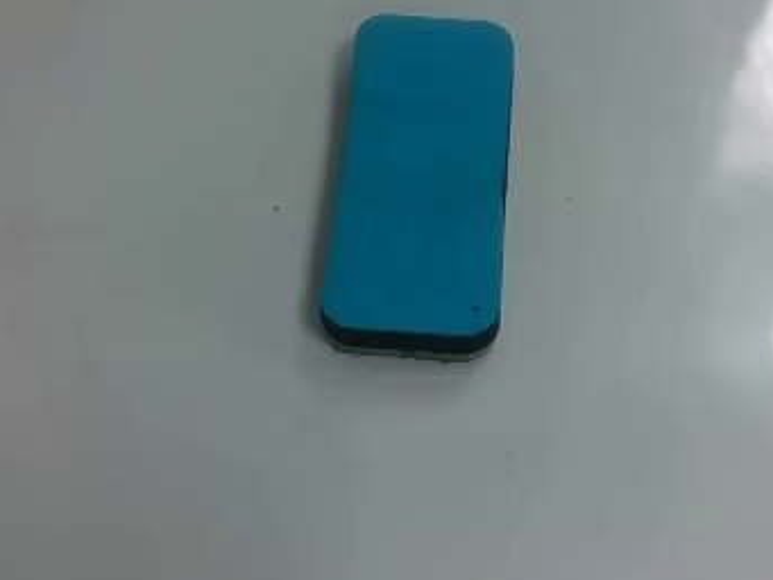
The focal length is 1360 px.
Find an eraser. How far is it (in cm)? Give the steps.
Location: (418, 184)
Edges: (337, 179), (506, 193)
Size in the image = sqrt((506 - 337)**2 + (193 - 179)**2) = 170 px
Actual size ~ 4.9 cm
Depth = focal length * actual size / size in the image = 1360 * 4.9 / 170 = 39.2 cm
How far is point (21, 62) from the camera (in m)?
0.45
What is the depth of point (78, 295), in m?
0.40
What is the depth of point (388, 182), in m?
0.40
